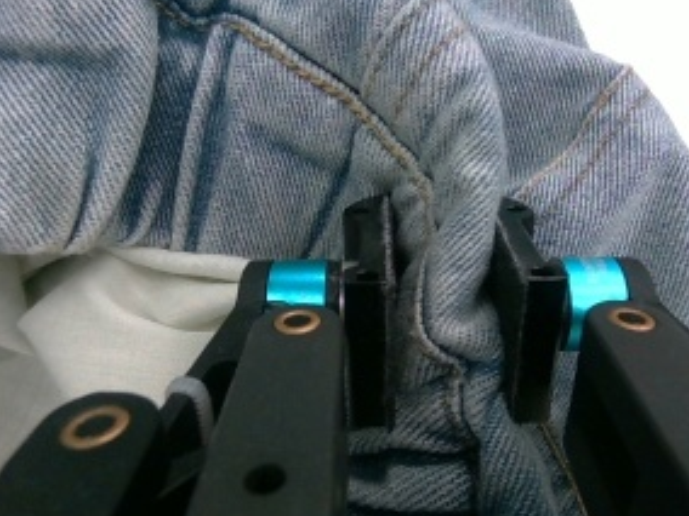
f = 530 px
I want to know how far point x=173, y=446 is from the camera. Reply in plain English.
Seen from the camera, point x=173, y=446 lies at a depth of 6.6 centimeters.
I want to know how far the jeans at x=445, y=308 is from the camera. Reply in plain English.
Seen from the camera, the jeans at x=445, y=308 lies at a depth of 9.8 centimeters.
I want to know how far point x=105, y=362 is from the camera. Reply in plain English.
Seen from the camera, point x=105, y=362 lies at a depth of 14.7 centimeters.
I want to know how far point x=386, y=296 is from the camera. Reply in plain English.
Seen from the camera, point x=386, y=296 lies at a depth of 8.9 centimeters.
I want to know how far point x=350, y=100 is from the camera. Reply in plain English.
Seen from the camera, point x=350, y=100 lies at a depth of 13.1 centimeters.
